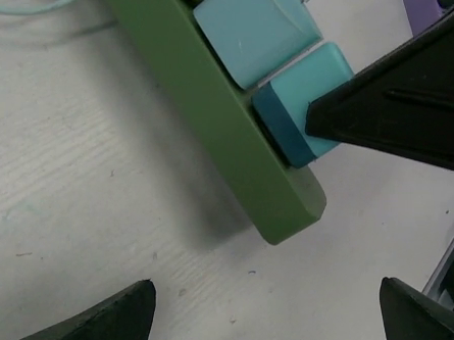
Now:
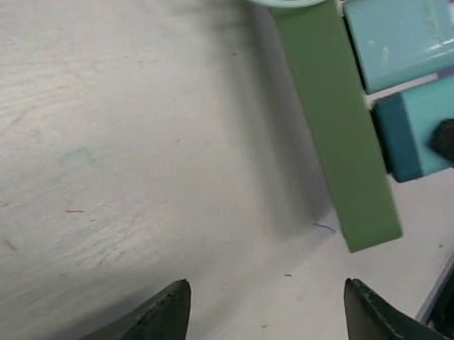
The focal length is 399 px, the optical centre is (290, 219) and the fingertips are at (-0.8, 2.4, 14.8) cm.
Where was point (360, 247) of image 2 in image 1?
[281, 238]
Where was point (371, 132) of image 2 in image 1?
[255, 129]
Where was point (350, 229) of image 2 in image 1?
[262, 222]
